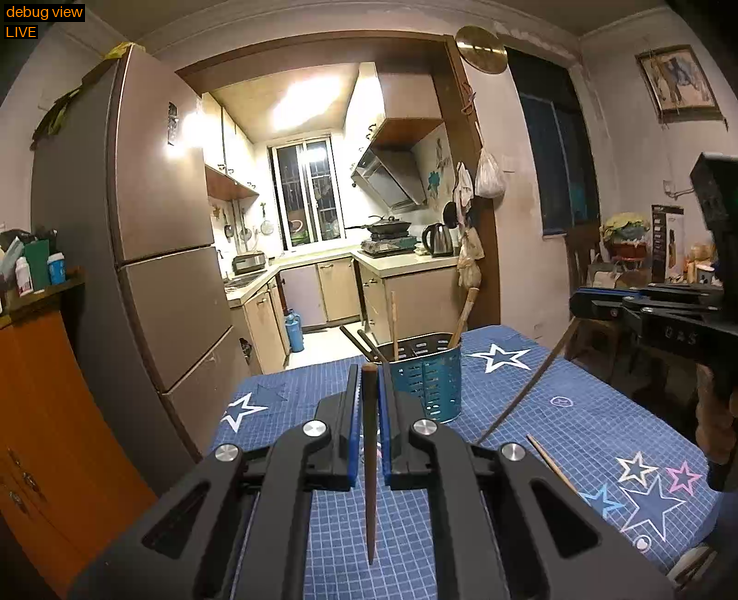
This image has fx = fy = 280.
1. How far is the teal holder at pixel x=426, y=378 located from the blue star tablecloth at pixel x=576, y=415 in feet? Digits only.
0.9
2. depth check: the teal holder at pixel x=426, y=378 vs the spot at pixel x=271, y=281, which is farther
spot at pixel x=271, y=281
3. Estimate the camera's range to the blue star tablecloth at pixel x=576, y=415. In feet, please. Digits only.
1.2
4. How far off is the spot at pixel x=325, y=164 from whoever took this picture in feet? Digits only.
10.5
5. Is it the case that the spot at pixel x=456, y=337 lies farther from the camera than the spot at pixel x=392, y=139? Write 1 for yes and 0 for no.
0
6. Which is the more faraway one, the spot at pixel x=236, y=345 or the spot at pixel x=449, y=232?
spot at pixel x=449, y=232
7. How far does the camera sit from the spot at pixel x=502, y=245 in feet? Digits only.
4.5
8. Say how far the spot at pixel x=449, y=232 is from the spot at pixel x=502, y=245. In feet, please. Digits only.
1.5
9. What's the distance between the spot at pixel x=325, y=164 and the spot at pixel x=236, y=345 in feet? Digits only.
9.4
